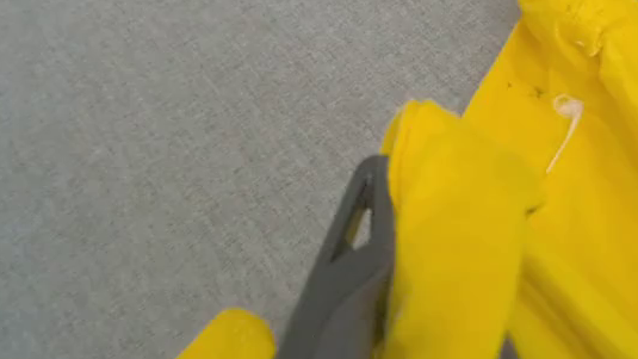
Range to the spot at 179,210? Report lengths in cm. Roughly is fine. Its depth is about 20 cm.
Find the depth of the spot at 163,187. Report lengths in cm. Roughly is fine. Its depth is about 21 cm.
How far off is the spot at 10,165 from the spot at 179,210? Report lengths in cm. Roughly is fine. Approximately 7 cm.
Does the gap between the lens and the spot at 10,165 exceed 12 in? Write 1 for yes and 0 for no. 0
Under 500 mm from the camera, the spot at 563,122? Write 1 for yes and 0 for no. 1
